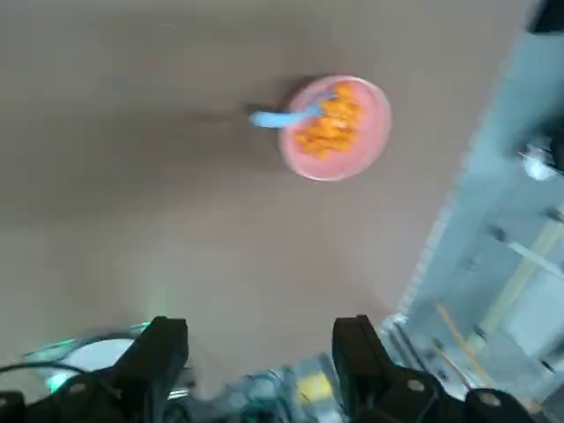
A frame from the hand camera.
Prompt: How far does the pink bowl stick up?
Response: It's 6.1 centimeters tall.

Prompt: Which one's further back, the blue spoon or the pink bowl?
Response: That's the pink bowl.

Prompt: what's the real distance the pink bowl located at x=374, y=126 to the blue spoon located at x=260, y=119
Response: I'd say 16.6 centimeters.

